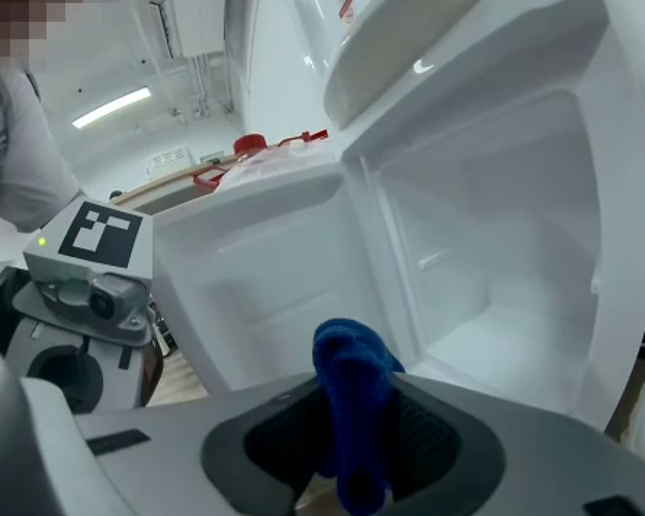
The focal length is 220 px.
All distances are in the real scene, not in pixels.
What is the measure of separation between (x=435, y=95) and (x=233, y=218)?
0.25m

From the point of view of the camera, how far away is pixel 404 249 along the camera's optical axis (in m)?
0.30

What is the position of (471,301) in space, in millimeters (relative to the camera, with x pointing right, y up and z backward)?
(253, -75, -317)

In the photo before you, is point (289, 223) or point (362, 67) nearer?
point (362, 67)

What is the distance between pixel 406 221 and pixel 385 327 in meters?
0.17

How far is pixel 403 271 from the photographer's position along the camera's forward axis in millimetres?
303

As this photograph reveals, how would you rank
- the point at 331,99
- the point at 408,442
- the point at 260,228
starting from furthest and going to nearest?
the point at 260,228
the point at 331,99
the point at 408,442

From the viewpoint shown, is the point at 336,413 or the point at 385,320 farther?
the point at 385,320

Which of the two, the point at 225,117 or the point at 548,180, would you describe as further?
the point at 225,117

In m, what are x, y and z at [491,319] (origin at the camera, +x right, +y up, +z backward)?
(0.284, -0.105, -0.296)

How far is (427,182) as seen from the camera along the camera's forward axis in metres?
0.29

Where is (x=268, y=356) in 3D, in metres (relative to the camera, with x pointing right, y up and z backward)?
(-0.082, -0.142, -0.305)

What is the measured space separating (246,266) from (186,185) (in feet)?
2.99

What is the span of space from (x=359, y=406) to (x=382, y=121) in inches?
8.73

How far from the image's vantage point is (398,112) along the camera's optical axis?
6.54 inches

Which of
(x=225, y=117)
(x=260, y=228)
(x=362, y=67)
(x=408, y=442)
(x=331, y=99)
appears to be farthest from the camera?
(x=225, y=117)

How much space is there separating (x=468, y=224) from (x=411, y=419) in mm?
336

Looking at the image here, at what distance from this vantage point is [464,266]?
0.31 metres

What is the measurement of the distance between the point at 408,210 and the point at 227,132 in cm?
410.8

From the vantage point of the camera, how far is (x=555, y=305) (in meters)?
0.21

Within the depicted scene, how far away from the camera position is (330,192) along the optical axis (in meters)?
0.31

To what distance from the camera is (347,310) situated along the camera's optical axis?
32.8cm

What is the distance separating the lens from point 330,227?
1.042ft
